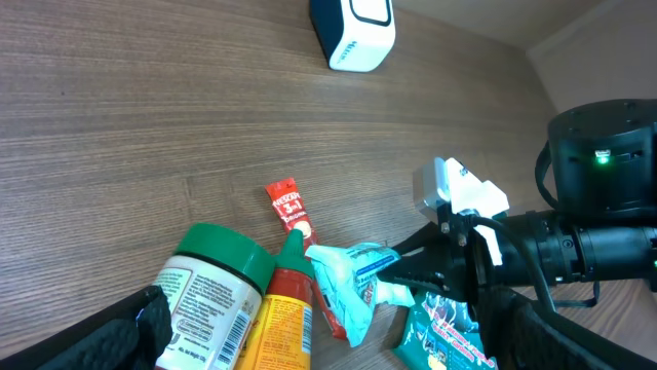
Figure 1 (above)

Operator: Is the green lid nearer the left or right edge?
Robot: Left
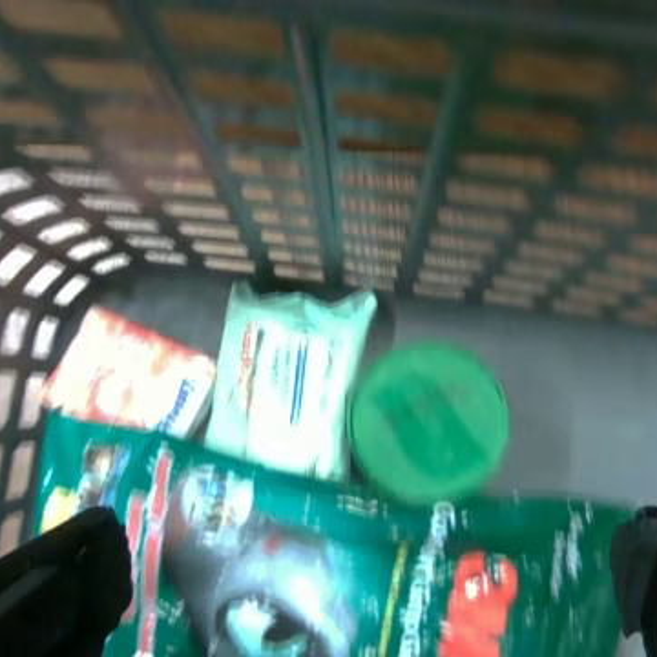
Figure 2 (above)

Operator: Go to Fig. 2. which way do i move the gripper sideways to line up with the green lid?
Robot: Right
